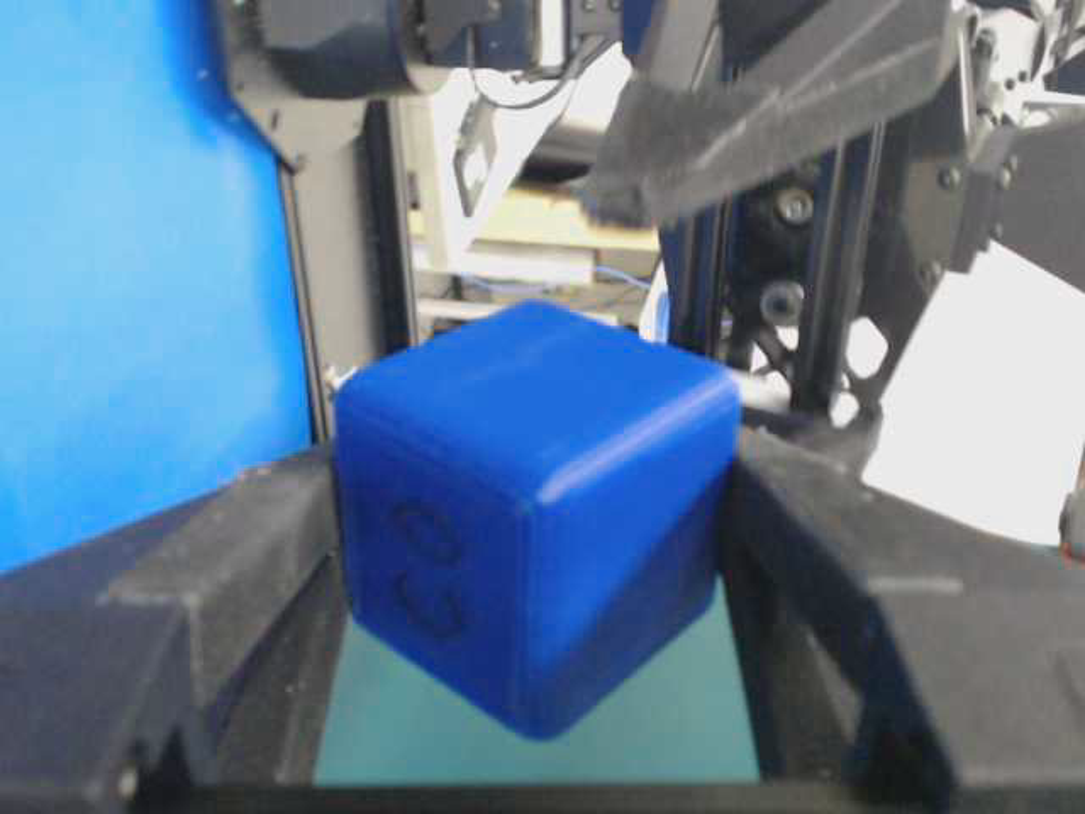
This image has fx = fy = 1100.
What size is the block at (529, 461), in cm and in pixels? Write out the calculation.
True size ≈ 5.7 cm
Opposite edges: (491, 713), (553, 308)
Size in the image = √((553 - 491)² + (713 - 308)²) = 410 px
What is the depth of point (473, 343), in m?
0.15
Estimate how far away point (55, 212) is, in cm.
46.1
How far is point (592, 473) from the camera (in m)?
0.12
